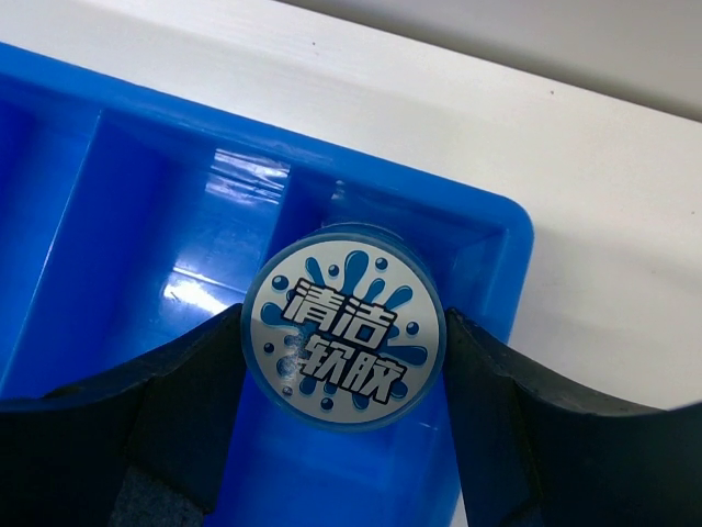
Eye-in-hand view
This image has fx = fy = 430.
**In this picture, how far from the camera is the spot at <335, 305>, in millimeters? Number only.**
124

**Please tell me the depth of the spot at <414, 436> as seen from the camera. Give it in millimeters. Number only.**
203

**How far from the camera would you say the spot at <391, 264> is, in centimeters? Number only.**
12

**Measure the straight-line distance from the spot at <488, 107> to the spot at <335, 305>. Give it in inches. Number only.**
7

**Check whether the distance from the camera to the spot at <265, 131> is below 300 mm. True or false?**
true

